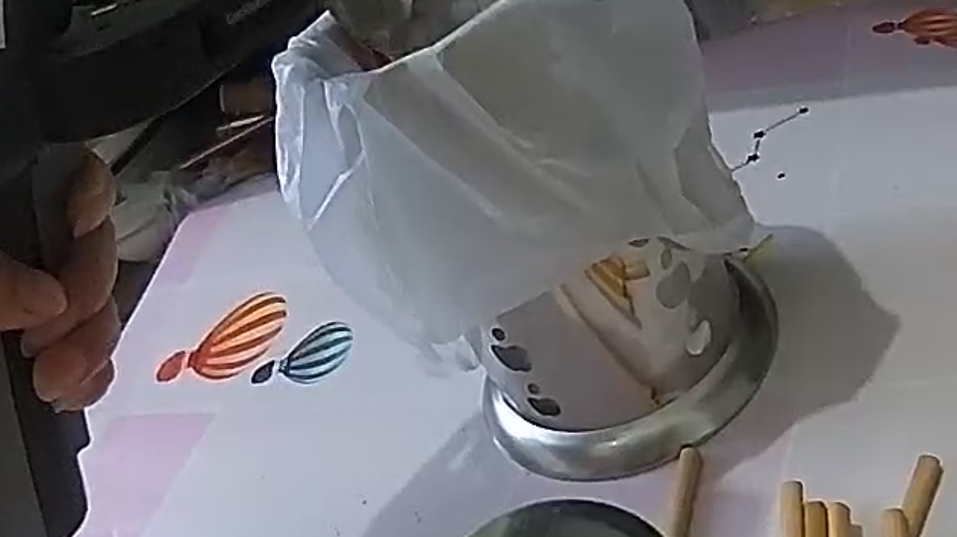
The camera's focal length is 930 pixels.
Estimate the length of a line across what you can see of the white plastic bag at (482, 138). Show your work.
Actual size ~ 12.4 cm
Edges: (297, 215), (697, 49)
Size in pixels = sqrt((697 - 297)**2 + (215 - 49)**2) = 433 px
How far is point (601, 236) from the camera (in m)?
0.258
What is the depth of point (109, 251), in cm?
22.4
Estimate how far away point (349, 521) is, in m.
0.371
